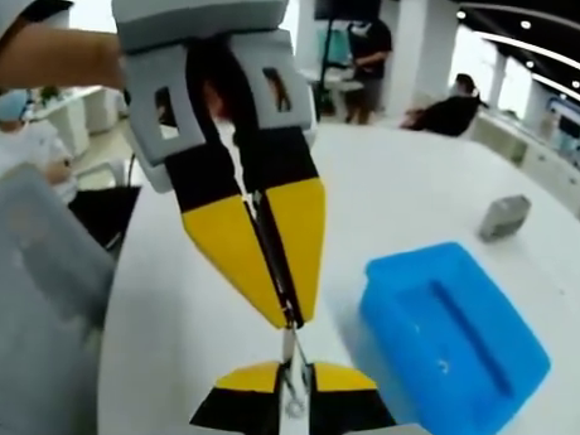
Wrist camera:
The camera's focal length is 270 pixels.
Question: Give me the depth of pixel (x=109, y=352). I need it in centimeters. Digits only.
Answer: 16.6

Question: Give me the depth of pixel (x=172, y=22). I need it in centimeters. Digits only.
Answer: 7.4

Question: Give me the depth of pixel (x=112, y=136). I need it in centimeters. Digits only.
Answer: 262.8

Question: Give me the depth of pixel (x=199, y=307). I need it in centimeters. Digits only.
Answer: 22.0

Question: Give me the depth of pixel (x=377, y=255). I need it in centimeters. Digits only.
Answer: 29.4

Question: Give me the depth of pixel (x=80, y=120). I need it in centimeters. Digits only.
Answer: 207.9

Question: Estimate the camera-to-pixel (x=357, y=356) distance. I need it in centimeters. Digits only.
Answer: 19.1

